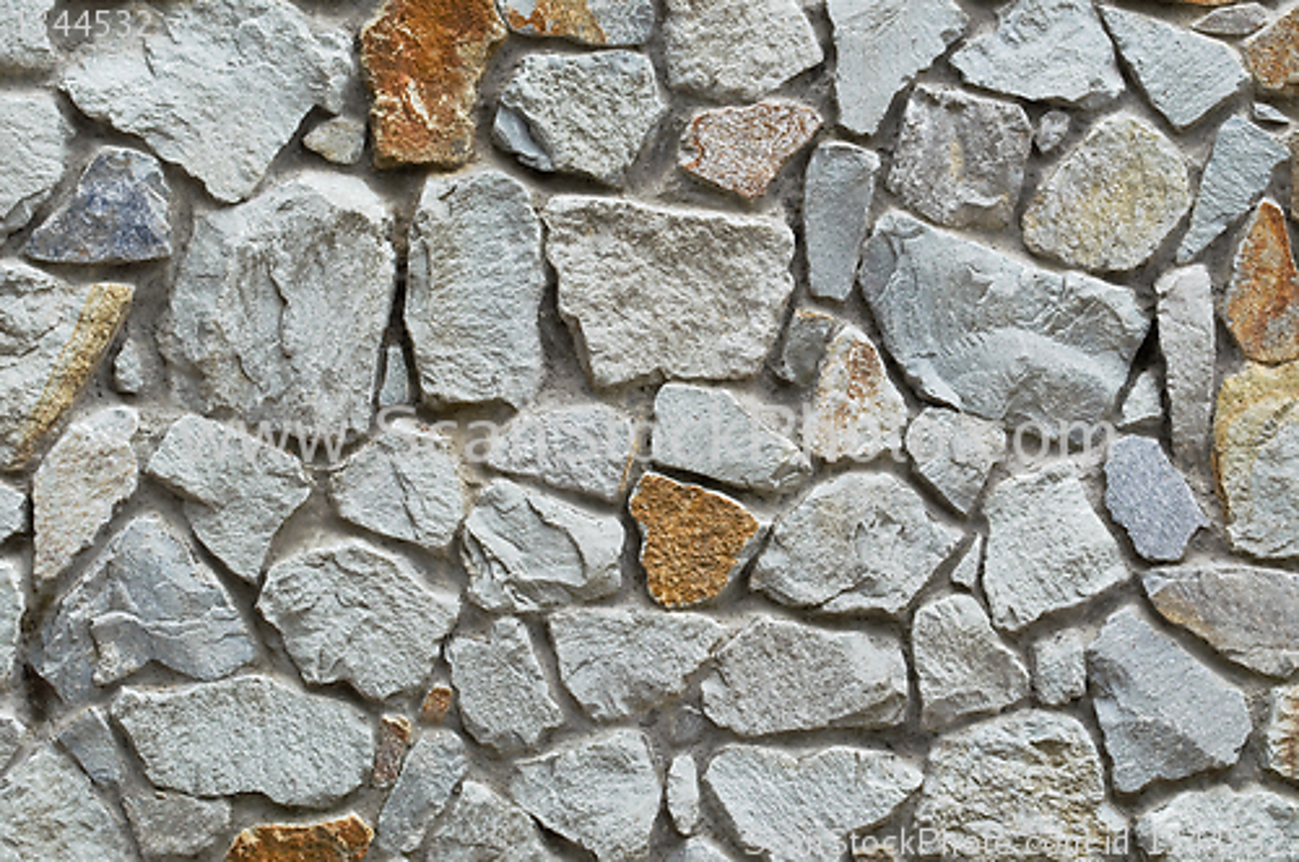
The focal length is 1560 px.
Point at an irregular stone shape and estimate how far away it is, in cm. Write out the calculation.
Position in the image: (998, 328)
Edges: (863, 271), (1126, 380)
Apparent size = √((1126 - 863)² + (380 - 271)²) = 285 px
Actual size ≈ 33.6 cm
Distance from the camera = focal length · actual size / apparent size = 1560 · 33.6 / 285 = 183.9 cm
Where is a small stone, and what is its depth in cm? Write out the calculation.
Position in the image: (668, 289)
Edges: (552, 263), (783, 307)
Apparent size = √((783 - 552)² + (307 - 263)²) = 235 px
Actual size ≈ 26.9 cm
Distance from the camera = focal length · actual size / apparent size = 1560 · 26.9 / 235 = 178.6 cm
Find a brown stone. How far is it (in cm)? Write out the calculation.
Position in the image: (746, 144)
Edges: (681, 167), (819, 120)
Apparent size = √((819 - 681)² + (167 - 120)²) = 146 px
Actual size ≈ 16.8 cm
Distance from the camera = focal length · actual size / apparent size = 1560 · 16.8 / 146 = 179.5 cm
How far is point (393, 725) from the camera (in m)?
1.736
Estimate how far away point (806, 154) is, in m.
1.825
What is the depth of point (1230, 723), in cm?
187.8
